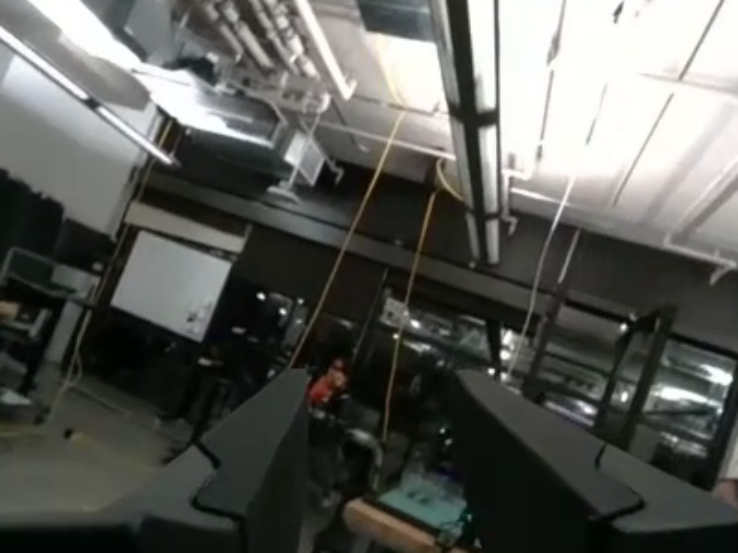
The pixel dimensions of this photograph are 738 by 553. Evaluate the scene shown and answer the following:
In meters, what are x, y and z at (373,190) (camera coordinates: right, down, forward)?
(0.028, -0.796, 5.619)

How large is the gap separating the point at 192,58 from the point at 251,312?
7.528ft

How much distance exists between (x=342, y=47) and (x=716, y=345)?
3893 millimetres

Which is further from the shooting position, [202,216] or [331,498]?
[202,216]

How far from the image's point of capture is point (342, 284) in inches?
214.56

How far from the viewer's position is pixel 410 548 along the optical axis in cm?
193.1

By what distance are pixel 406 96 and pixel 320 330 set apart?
6.975 feet

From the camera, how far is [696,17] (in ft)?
9.01

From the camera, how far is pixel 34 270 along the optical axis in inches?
144.96

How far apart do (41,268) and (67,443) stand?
3.910ft

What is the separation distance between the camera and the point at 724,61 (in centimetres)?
295.0

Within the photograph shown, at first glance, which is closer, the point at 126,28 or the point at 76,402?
the point at 126,28

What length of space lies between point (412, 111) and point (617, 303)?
2.46 metres

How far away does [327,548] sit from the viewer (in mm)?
2706

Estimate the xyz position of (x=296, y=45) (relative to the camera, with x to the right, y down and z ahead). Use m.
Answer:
(-0.476, -1.485, 3.847)

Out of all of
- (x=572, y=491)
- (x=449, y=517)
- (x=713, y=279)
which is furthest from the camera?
(x=713, y=279)

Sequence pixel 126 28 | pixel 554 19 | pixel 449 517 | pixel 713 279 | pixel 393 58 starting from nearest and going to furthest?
pixel 449 517
pixel 554 19
pixel 126 28
pixel 393 58
pixel 713 279

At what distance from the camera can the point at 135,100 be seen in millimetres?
4895

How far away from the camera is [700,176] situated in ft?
13.13

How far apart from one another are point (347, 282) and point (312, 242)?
0.51 metres

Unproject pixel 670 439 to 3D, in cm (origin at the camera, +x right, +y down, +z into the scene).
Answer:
(257.2, 140.4, 525.7)

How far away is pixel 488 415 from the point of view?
8.8cm

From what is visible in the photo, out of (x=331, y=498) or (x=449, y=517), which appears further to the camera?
(x=331, y=498)
